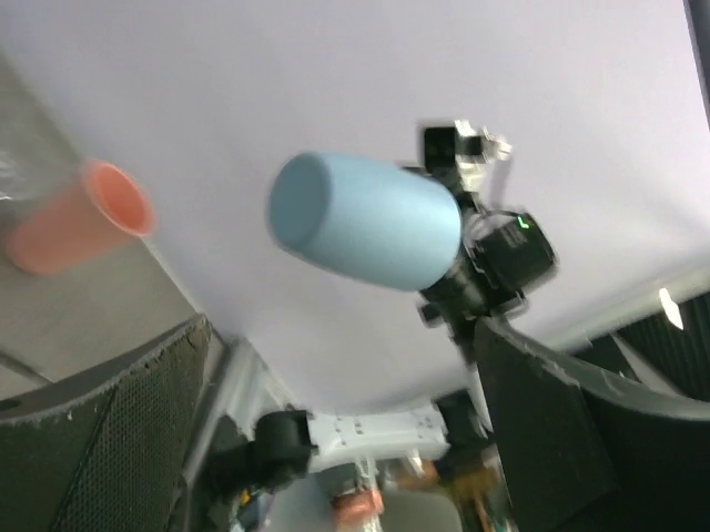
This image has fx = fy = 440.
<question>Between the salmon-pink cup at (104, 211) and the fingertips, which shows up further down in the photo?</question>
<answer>The fingertips.</answer>
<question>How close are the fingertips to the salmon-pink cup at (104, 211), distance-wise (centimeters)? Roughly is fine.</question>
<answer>37cm.</answer>
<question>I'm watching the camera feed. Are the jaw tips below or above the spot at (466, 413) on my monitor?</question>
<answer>Above.</answer>
